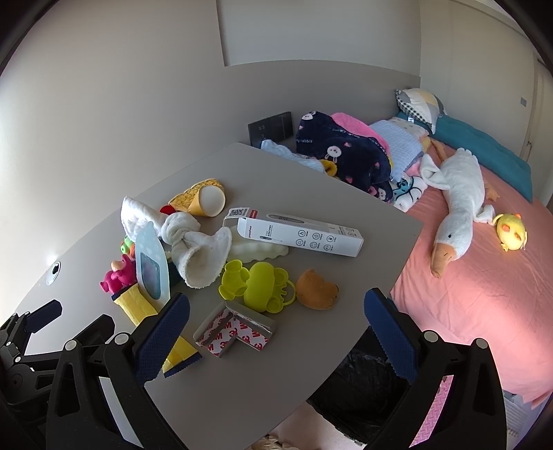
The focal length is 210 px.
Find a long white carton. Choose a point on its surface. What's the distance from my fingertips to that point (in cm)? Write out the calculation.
Where the fingertips would meet: pixel (278, 291), depth: about 12.9 cm
Long white carton: pixel (268, 227), depth: about 23.8 cm
Ahead = object depth - fingertip depth = 23.8 - 12.9 = 10.9 cm
Right of the fingertips: about -1.0 cm
Down from the fingertips: about -4.2 cm
Total distance = sqrt(ahead^2 + right^2 + down^2) = sqrt(10.9^2 + (-1.0)^2 + (-4.2)^2) = 11.7 cm
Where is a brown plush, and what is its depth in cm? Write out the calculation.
Location: (315, 294)
Edge pixels: (306, 306), (324, 279)
Size in pixels = sqrt((324 - 306)^2 + (306 - 279)^2) = 32 px
True size: about 3.3 cm
Distance = focal length * true size / size in pixels = 210 * 3.3 / 32 = 21.7 cm
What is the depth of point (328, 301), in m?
0.20
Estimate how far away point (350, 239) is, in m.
0.24
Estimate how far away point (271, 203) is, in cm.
34.3
